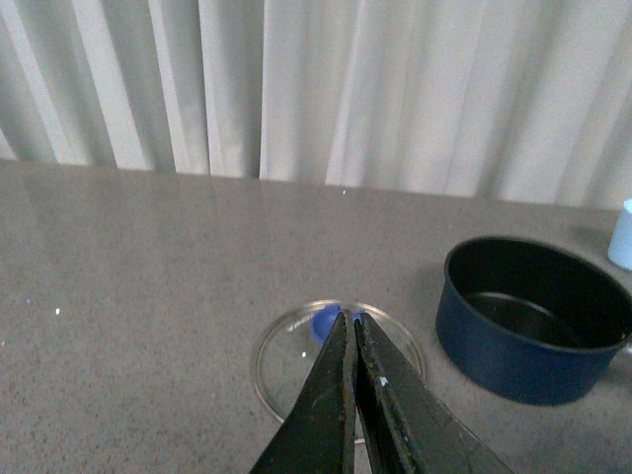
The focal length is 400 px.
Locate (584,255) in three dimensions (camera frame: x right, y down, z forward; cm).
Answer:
(39.1, 1.8, 56.8)

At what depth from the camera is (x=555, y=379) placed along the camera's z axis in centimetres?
33.0

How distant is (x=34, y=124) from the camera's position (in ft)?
2.594

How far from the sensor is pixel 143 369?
1.240 ft

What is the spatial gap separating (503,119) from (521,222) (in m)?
0.177

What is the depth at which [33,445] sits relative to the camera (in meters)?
0.313

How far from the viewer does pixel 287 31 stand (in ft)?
1.976

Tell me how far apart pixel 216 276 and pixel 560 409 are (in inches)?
15.58

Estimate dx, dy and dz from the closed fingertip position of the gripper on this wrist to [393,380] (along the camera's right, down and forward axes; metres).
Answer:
(0.006, 0.004, -0.029)

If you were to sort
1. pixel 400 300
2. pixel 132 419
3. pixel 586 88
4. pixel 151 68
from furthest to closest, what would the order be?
pixel 151 68 > pixel 586 88 > pixel 400 300 > pixel 132 419

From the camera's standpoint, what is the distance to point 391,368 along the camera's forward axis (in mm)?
76

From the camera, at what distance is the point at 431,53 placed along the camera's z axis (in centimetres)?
60.3

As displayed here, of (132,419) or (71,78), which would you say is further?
(71,78)

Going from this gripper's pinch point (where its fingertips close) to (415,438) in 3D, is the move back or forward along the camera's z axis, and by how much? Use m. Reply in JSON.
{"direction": "back", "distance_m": 0.041}

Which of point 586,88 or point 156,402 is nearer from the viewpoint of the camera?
point 156,402

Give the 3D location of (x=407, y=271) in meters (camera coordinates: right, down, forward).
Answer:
(0.122, 0.037, 0.525)

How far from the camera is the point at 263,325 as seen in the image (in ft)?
1.419

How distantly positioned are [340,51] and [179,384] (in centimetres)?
53.5

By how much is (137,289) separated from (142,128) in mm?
394

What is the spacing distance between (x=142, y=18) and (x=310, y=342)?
23.42 inches

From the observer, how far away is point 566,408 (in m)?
0.354

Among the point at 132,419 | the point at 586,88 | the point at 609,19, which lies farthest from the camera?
the point at 586,88

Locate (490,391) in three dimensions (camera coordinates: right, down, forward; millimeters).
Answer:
(164, 139, 366)

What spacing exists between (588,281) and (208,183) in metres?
0.627

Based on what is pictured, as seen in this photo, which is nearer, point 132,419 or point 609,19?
point 132,419

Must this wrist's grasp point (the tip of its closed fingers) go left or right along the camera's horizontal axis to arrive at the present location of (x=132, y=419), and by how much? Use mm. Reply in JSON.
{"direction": "left", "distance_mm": 164}

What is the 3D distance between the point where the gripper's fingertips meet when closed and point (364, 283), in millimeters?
403
